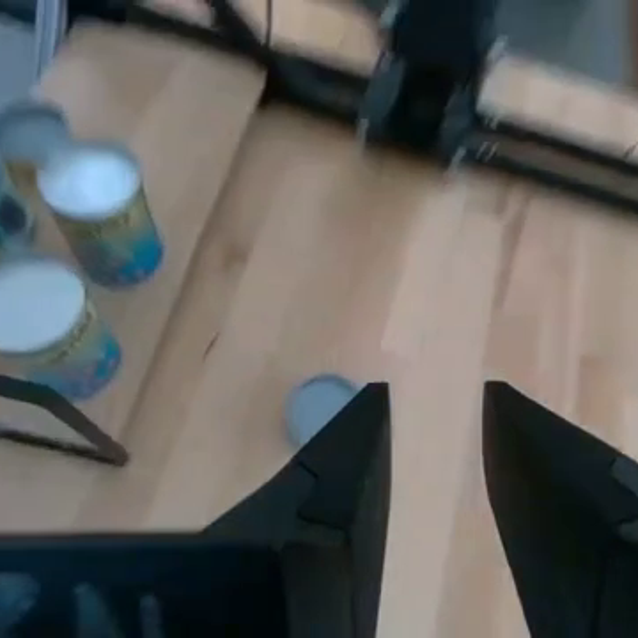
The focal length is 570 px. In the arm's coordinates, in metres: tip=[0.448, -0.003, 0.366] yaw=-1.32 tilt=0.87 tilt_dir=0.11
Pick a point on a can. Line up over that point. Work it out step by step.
Can: pixel (91, 188)
Going straight down, the gripper lands at: (309, 572)
Offset right in the picture ≈ -0.174 m
Offset up in the picture ≈ 0.227 m
Picture right, in the arm's axes = (cos(yaw), sin(yaw)) = (cos(-1.32), sin(-1.32)) = (0.248, -0.969)
Picture up, in the arm's axes = (-sin(yaw), cos(yaw)) = (0.969, 0.248)
Move = offset right × picture right + offset up × picture up = -0.174 × (0.248, -0.969) + 0.227 × (0.969, 0.248) = (0.177, 0.225) m
Goal = tip + move = (0.448, -0.003) + (0.177, 0.225) = (0.625, 0.222) m
Distance to move = √(0.177² + 0.225²) = 0.286 m
Already lined up (within 0.02 m)? 0.286 ≥ 0.02, so no
